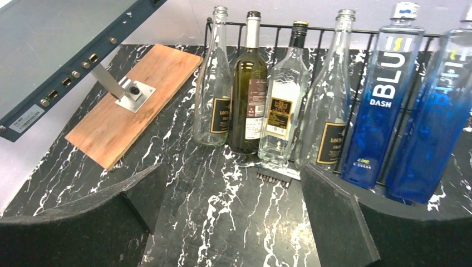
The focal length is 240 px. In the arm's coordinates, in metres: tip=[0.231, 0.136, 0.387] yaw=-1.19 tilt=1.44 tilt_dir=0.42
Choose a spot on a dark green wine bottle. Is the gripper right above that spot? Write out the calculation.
Dark green wine bottle: pixel (249, 94)
Going straight down, the gripper lands at: (279, 247)
Error right in the image ≈ -0.024 m
Error up in the image ≈ 0.267 m
Image right, in the arm's axes = (cos(yaw), sin(yaw)) = (cos(-1.19), sin(-1.19)) = (0.372, -0.928)
Image up, in the arm's axes = (-sin(yaw), cos(yaw)) = (0.928, 0.372)
Move = error right × image right + error up × image up = -0.024 × (0.372, -0.928) + 0.267 × (0.928, 0.372) = (0.239, 0.122) m
Goal = tip + move = (0.231, 0.136) + (0.239, 0.122) = (0.470, 0.258) m
Length of the move = √(0.239² + 0.122²) = 0.268 m
Lined up (within 0.02 m)? 0.268 ≥ 0.02, so no
